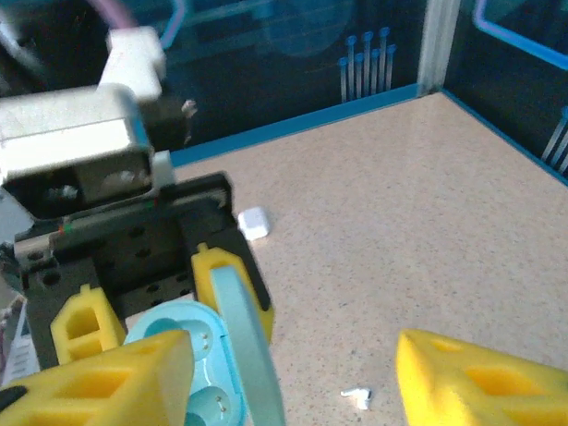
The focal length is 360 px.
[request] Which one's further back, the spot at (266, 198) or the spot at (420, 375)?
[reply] spot at (266, 198)
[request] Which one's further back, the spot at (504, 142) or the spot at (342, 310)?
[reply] spot at (504, 142)
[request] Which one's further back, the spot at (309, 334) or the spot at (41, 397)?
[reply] spot at (309, 334)
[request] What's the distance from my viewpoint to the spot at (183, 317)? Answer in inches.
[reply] 5.4
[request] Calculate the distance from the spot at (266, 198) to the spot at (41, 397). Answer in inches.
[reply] 22.5
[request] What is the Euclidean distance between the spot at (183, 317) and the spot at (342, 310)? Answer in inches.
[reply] 14.2
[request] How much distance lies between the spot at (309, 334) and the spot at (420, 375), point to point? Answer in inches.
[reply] 15.4
